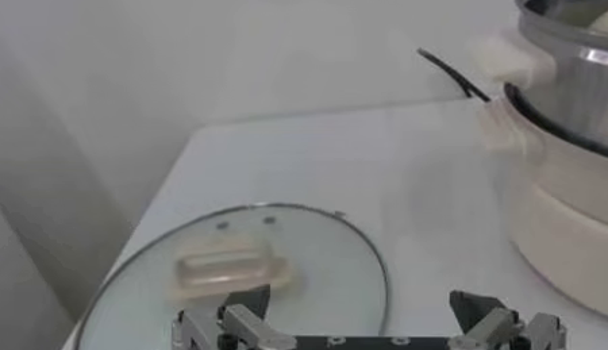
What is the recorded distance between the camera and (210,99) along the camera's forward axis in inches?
29.75

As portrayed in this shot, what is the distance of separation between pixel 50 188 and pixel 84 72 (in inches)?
10.57

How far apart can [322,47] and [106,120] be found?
0.40m

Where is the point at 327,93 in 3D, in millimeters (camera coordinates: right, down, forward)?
(40, -132, 731)

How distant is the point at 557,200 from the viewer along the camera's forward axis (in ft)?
1.09

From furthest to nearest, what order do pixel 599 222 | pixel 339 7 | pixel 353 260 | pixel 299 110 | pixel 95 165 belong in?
pixel 95 165, pixel 299 110, pixel 339 7, pixel 353 260, pixel 599 222

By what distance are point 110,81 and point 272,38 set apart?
282mm

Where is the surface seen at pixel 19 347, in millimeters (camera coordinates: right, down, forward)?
(-478, 292, 772)

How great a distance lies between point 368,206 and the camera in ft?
1.70

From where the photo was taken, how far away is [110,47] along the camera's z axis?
72.6 centimetres

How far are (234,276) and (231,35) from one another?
425mm

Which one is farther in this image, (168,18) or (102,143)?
(102,143)

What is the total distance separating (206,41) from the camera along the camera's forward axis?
70.5 cm

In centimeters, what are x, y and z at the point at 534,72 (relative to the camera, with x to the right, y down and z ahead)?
(15.7, -7.0, 29.3)

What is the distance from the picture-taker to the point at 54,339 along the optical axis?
0.85 meters

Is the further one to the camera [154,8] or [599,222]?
[154,8]

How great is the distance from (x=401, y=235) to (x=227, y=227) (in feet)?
0.65

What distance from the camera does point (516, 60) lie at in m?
0.30

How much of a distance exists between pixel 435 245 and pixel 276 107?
15.83 inches

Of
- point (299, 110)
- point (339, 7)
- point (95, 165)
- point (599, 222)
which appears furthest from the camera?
point (95, 165)

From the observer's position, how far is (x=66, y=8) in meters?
0.70

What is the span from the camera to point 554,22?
11.06 inches

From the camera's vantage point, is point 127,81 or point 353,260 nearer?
point 353,260
